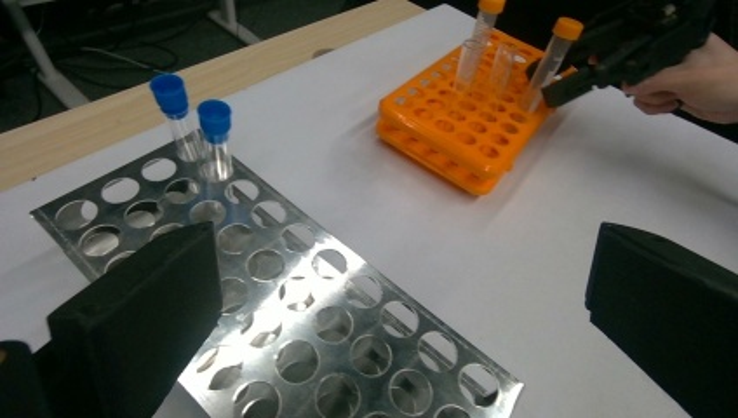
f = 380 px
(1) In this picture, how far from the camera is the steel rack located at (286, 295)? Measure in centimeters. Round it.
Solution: 19
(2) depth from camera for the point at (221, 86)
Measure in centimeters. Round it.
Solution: 43
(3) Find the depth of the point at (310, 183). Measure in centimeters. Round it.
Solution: 33
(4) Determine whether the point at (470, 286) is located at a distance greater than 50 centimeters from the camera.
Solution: No.
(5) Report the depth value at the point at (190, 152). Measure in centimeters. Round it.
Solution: 23
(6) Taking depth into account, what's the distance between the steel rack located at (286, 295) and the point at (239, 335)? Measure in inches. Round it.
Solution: 1
